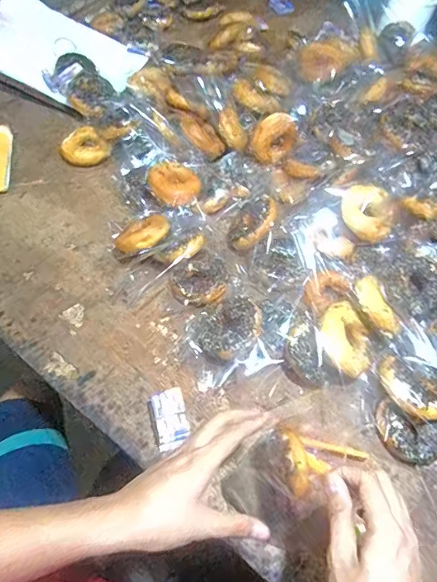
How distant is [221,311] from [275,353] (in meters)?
0.092

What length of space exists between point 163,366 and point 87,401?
0.357 ft

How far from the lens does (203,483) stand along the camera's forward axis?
39.7cm

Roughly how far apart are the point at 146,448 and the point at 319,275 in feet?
1.129

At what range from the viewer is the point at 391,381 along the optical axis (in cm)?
55.0

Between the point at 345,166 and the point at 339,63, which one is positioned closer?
the point at 345,166

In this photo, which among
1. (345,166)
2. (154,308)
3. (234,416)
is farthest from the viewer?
(345,166)

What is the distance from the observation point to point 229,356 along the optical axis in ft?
1.898

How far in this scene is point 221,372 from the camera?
22.76 inches

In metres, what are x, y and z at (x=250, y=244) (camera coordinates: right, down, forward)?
(0.047, -0.071, 0.656)

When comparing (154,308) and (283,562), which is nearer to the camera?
(283,562)

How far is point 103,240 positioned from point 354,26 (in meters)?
0.833

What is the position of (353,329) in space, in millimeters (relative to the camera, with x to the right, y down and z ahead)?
(179, 50, 589)

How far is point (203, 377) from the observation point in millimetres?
583

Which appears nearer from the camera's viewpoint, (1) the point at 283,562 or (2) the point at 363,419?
(1) the point at 283,562

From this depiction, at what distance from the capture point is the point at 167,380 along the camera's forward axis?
0.584 metres

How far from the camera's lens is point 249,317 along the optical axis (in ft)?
1.905

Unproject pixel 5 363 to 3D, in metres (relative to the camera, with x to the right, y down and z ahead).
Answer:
(-0.603, 0.206, 1.216)

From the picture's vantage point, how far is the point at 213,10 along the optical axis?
104.3 cm

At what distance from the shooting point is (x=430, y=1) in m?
1.002

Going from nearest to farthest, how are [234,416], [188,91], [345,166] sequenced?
[234,416] < [345,166] < [188,91]

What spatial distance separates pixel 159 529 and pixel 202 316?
0.972ft

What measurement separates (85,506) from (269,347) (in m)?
0.304
